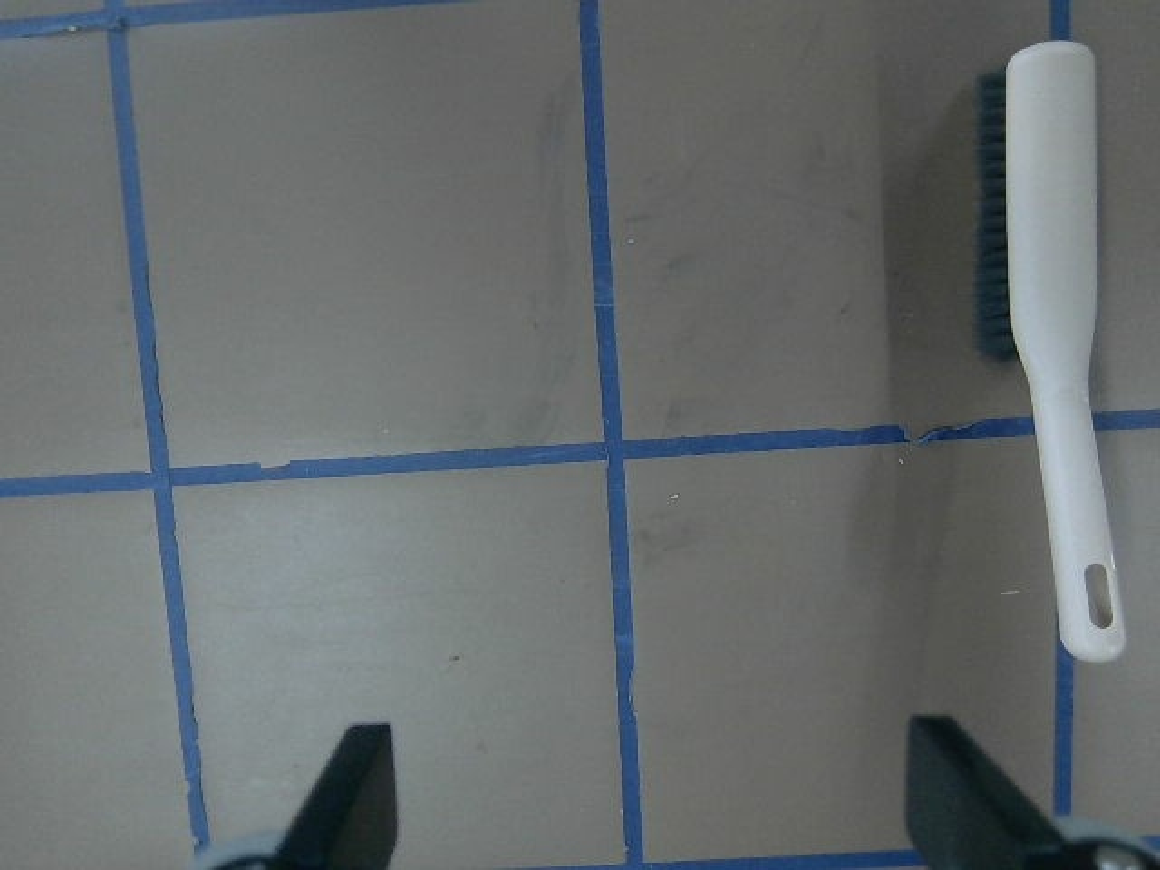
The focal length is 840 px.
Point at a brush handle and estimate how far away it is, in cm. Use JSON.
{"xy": [1053, 73], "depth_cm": 37.1}
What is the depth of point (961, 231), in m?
0.433
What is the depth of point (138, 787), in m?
0.475
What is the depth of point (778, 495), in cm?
45.0
